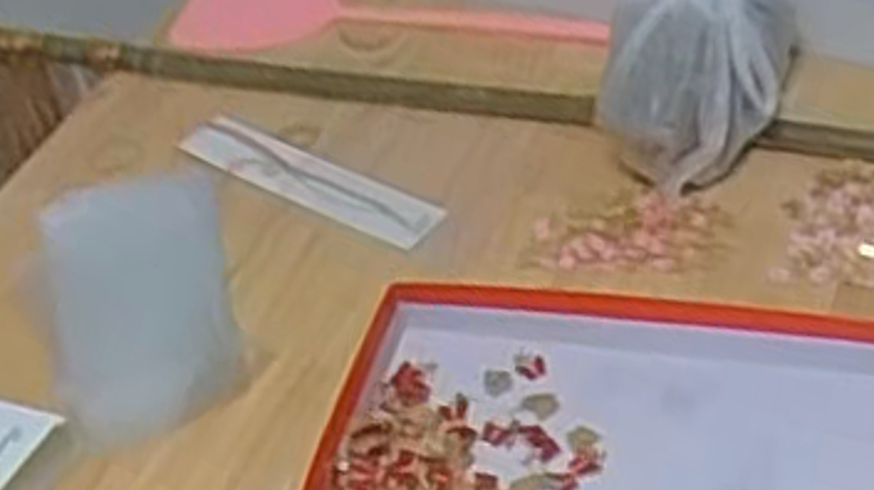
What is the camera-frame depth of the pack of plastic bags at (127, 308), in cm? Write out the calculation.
Opposite edges: (111, 179), (158, 435)
Real span parallel to the image plane ≈ 15.2 cm
Apparent span = sqrt((158 - 111)^2 + (435 - 179)^2) = 260 px
Focal length ≈ 1500 px
Distance from the camera = focal length * real span / apparent span = 1500 * 15.2 / 260 = 87.7 cm
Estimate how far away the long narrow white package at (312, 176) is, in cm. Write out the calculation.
Opposite edges: (192, 132), (432, 235)
Real span parallel to the image plane ≈ 16.3 cm
Apparent span = sqrt((432 - 192)^2 + (235 - 132)^2) = 261 px
Distance from the camera = focal length * real span / apparent span = 1500 * 16.3 / 261 = 93.7 cm
